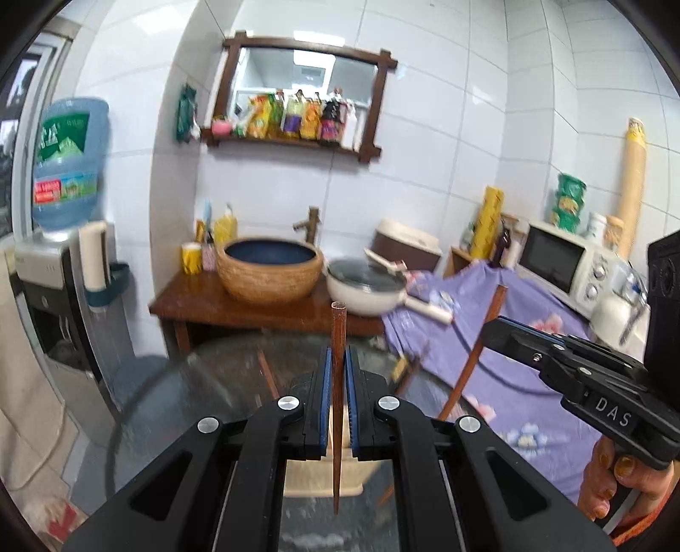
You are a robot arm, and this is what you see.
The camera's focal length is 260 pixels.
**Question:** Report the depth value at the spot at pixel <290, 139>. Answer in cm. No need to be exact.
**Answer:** 89 centimetres

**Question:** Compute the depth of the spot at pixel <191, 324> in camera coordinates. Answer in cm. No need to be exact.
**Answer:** 78 centimetres

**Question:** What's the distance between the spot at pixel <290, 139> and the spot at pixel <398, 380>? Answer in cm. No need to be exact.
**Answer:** 94 centimetres

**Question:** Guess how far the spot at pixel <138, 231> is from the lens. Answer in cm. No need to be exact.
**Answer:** 64 centimetres

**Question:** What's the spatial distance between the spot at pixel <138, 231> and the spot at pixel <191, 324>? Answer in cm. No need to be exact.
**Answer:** 36 centimetres

